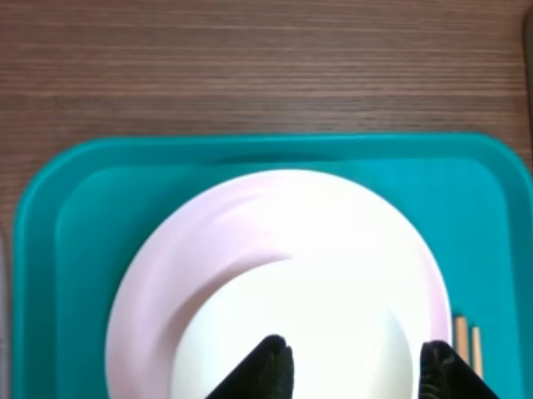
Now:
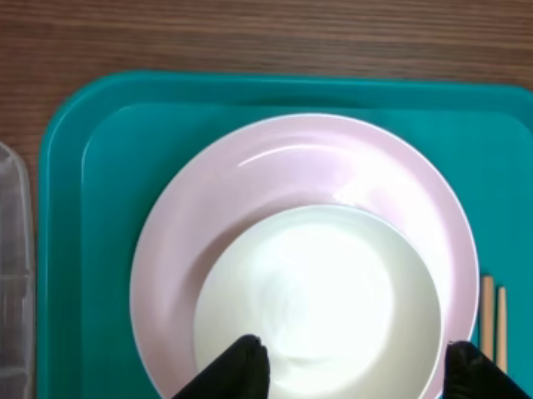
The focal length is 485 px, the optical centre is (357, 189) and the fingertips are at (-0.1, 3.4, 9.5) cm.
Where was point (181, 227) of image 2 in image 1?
[156, 287]
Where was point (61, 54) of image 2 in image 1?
[35, 124]
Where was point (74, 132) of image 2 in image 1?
[48, 200]
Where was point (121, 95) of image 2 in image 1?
[92, 162]
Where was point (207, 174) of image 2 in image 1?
[180, 233]
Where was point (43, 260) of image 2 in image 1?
[18, 328]
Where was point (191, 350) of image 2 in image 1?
out of view
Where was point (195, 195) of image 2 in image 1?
[168, 255]
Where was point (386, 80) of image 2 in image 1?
[352, 133]
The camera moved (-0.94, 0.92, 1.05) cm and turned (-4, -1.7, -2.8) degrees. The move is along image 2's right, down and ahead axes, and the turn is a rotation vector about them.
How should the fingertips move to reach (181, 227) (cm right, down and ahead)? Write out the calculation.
Match in image 1: (156, 287)
Lens distortion: small
With the camera's turn undone = (156, 287) rotated by (4, 1.7, 2.8) degrees = (171, 242)
Parallax in y = 242 - 227 = 15 px
Pixels from centre = 242 - 189 = 53 px
Depth = (focal length * move down - pixels from centre * move ahead) / parallax = (485 * 0.92 - 53 * 1.05) / 15 = (446.2 - 55.65) / 15 = 390.55 / 15 = 26.0 cm
Right of the camera = (x - centre x) * depth / focal length = (181 - 357) * 26.0 / 485 = -9.4 cm
Down from the camera = (y - centre y) * depth / focal length = (227 - 189) * 26.0 / 485 = 2.0 cm
Offset = (right, down, depth) - fingertips = (-9.4, 2.0, 26.0) - (-0.1, 3.4, 9.5) = (-9.3, -1.4, 16.5) cm
Between the fingers? no
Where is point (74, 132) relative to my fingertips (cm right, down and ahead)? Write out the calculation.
Match in image 1: (48, 200)
Lens distortion: small
With the camera's turn undone = (48, 200) rotated by (4, 1.7, 2.8) degrees = (68, 152)
Parallax in y = 152 - 132 = 20 px
Pixels from centre = 152 - 189 = -37 px
Depth = (focal length * move down - pixels from centre * move ahead) / parallax = (485 * 0.92 - (-37) * 1.05) / 20 = (446.2 - (-38.85)) / 20 = 485.05 / 20 = 24.3 cm
Right of the camera ~ -14.4 cm
Down from the camera ~ -2.8 cm
Offset = (right, down, depth) - fingertips = (-14.4, -2.8, 24.3) - (-0.1, 3.4, 9.5) = (-14.3, -6.2, 14.8) cm
Between the fingers? no
